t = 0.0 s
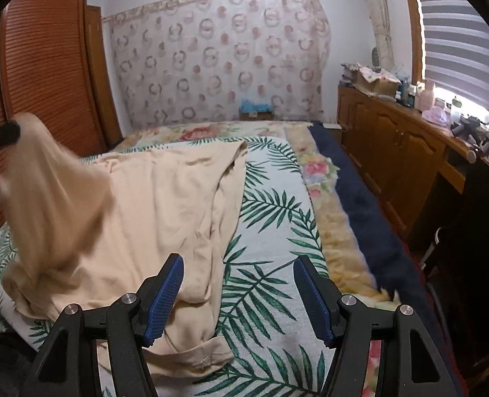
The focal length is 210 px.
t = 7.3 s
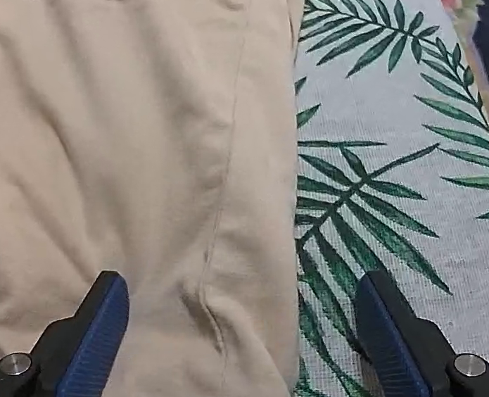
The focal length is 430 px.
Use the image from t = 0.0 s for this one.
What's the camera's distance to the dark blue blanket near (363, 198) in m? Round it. Approximately 0.7 meters
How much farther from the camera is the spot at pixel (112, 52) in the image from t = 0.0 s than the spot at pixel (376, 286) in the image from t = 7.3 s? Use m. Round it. 1.5 meters
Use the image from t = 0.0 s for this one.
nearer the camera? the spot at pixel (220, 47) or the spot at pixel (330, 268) The spot at pixel (330, 268)
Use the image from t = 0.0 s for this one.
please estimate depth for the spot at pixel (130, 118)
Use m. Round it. Approximately 2.1 meters
